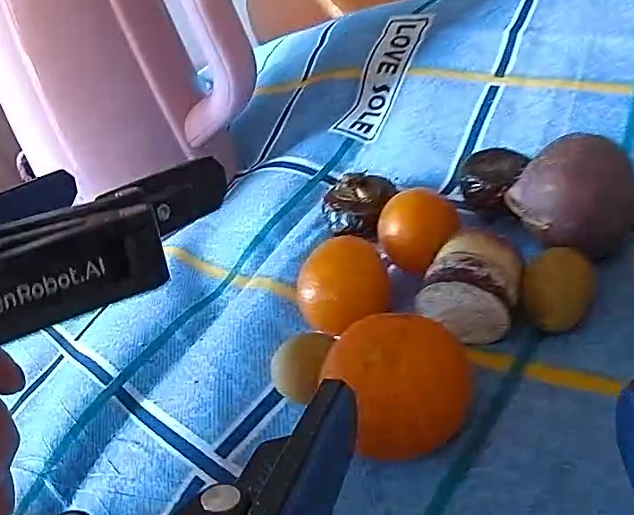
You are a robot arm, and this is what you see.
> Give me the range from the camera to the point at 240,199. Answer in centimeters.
Estimated at 32.7cm.
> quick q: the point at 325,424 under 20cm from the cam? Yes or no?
Yes.
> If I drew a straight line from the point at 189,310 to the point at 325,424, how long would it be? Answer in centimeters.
It's about 17.7cm.
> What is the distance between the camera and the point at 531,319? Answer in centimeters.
That's 17.4cm.
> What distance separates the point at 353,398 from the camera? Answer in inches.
Roughly 4.5in from the viewpoint.
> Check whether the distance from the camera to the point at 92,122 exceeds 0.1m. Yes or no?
Yes.
